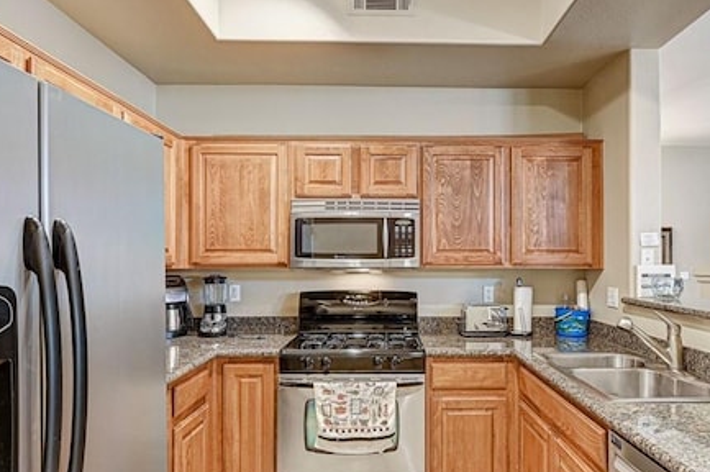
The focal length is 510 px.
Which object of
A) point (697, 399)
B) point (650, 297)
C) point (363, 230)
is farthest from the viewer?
point (363, 230)

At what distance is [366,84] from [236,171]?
1.01 metres

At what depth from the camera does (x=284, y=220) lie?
3132 mm

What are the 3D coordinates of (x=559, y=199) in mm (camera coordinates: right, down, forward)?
(1270, -226, 3043)

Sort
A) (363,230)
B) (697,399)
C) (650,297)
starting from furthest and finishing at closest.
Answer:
1. (363,230)
2. (650,297)
3. (697,399)

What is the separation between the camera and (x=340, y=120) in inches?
134

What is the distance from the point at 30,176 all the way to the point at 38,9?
5.54 feet

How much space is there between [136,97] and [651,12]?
2.84 metres

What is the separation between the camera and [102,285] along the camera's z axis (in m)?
1.22

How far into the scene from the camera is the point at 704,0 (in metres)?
2.16

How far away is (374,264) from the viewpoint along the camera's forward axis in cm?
299

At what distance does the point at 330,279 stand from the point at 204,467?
1345 mm

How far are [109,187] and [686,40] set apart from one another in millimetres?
3627

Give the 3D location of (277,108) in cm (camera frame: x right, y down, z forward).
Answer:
(-49, -83, 343)

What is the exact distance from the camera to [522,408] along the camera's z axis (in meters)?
2.56

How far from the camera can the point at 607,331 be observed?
2.84 meters

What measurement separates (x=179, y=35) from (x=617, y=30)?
7.16 feet

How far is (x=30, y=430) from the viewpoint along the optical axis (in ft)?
3.17

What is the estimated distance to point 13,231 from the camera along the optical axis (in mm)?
962

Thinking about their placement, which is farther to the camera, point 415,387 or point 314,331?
point 314,331

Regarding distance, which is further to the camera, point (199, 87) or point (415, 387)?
point (199, 87)

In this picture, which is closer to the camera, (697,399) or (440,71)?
(697,399)

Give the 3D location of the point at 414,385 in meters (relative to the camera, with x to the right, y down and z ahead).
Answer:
(0.32, 0.80, 2.64)
